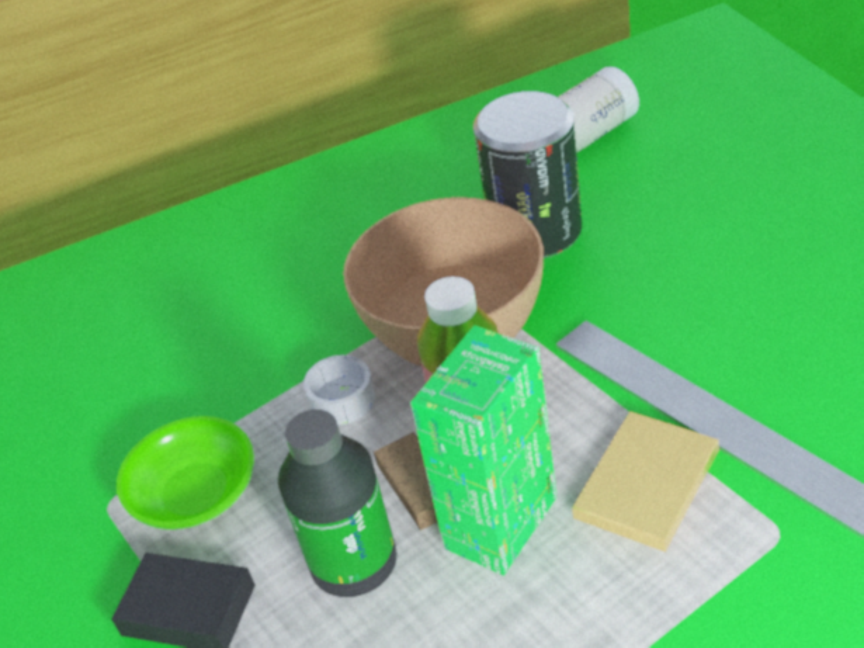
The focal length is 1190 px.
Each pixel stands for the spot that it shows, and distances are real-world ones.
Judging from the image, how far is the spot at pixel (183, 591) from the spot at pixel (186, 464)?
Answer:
12 cm.
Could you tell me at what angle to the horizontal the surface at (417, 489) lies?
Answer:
0 degrees.
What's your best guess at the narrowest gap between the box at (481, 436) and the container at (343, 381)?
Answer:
11 cm.
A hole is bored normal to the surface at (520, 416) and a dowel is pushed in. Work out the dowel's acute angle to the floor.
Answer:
0 degrees.
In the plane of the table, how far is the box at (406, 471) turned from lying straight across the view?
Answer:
62 degrees.
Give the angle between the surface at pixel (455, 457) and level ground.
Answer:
90 degrees.
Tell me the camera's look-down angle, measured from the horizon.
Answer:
43 degrees.
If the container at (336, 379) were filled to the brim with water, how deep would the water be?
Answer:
2 cm.
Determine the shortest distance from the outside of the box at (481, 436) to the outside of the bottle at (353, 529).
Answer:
3 cm.
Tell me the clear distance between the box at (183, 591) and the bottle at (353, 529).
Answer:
3 cm.
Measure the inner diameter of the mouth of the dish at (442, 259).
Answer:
14 cm.
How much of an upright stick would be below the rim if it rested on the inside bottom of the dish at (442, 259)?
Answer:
5 cm.
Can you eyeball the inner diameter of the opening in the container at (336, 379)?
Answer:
4 cm.
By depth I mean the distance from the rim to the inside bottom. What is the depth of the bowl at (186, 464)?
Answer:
2 cm.
